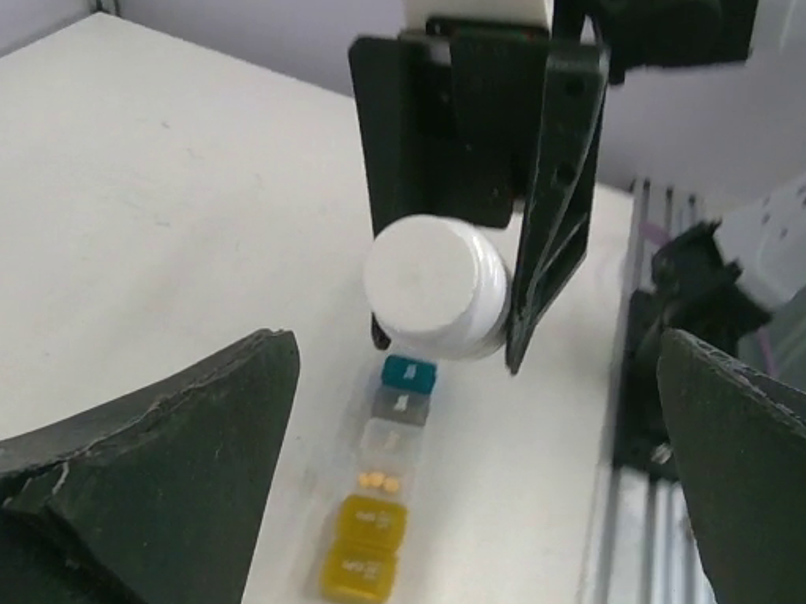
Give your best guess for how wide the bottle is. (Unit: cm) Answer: Around 5.1 cm
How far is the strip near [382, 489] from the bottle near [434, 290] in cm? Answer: Around 26.1 cm
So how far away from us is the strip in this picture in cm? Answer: Around 41.4 cm
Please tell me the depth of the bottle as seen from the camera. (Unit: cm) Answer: Around 20.0 cm
